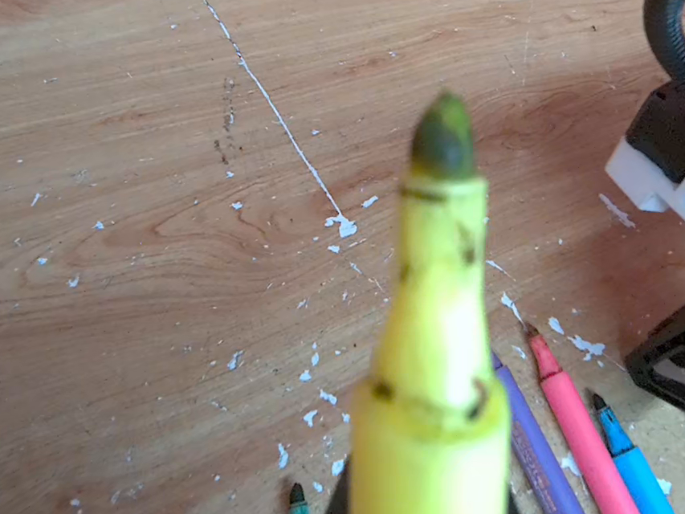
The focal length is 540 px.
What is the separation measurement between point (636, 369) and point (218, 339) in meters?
0.21

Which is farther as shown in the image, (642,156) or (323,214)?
(323,214)

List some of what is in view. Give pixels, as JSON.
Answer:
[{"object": "yellow pen", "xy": [439, 339]}]

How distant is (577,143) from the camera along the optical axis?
34.2 centimetres

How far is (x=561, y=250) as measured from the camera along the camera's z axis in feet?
1.01

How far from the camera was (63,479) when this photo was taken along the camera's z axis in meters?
0.24

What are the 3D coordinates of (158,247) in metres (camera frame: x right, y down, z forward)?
(-0.087, -0.007, 0.281)

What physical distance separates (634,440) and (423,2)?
29.5 centimetres

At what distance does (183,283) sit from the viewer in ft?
0.90

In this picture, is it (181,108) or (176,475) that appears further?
(181,108)

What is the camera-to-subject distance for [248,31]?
34.3 cm

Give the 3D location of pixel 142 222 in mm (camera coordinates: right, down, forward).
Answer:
(-97, -18, 284)

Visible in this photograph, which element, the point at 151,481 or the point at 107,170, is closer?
the point at 151,481

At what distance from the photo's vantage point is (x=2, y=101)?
302mm

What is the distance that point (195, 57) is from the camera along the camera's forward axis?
330 millimetres

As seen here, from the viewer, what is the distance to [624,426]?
0.894ft

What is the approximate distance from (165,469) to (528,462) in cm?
15.5

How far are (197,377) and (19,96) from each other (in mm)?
175
